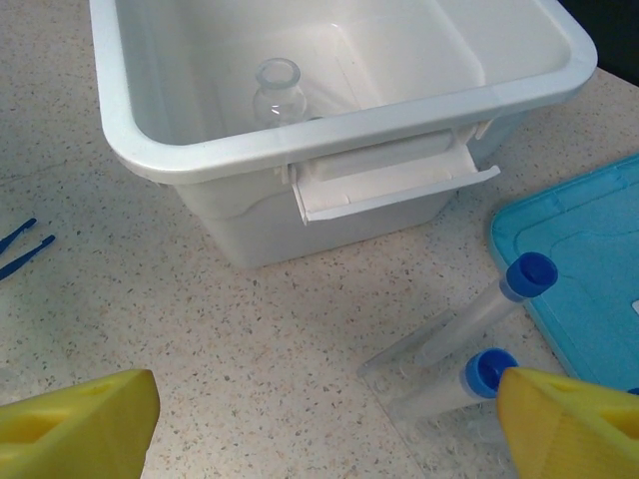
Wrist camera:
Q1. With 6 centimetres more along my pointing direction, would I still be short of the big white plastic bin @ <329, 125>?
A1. yes

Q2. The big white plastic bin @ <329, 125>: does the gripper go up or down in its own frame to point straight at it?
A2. up

